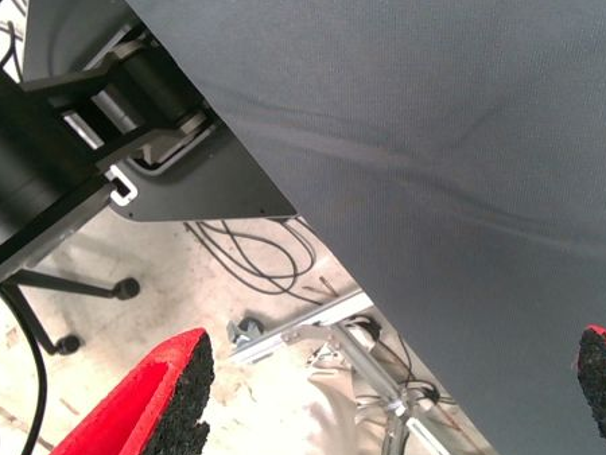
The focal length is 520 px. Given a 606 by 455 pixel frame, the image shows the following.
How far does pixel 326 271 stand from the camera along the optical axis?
1446 mm

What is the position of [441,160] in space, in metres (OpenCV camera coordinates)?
(0.059, -0.028, 0.217)

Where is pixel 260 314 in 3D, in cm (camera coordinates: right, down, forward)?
(-12.5, 26.2, 158.9)

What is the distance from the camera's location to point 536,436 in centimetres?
28.0

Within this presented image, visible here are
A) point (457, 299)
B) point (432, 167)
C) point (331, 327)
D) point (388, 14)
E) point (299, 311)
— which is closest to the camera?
point (388, 14)

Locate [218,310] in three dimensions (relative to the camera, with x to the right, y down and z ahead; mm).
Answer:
(-255, 255, 1631)

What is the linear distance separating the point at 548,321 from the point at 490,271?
0.130ft

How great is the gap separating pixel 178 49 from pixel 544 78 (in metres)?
0.151

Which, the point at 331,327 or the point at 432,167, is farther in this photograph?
the point at 331,327

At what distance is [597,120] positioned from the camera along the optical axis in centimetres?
19.1

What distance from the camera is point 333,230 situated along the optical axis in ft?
0.820

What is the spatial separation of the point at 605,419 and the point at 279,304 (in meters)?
1.484

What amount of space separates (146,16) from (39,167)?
30.6 cm

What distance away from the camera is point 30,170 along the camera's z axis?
0.471 m

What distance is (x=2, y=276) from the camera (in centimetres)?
42.8

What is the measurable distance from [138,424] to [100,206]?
0.471m

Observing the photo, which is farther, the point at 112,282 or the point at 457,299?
the point at 112,282

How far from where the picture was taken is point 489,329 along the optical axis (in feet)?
0.830

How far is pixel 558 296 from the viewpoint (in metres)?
0.233

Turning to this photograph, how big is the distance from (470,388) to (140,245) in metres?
1.432

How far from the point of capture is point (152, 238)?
156.1 centimetres

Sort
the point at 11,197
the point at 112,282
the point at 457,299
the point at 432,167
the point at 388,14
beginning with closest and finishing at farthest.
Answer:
the point at 388,14 < the point at 432,167 < the point at 457,299 < the point at 11,197 < the point at 112,282

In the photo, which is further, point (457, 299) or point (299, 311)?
point (299, 311)
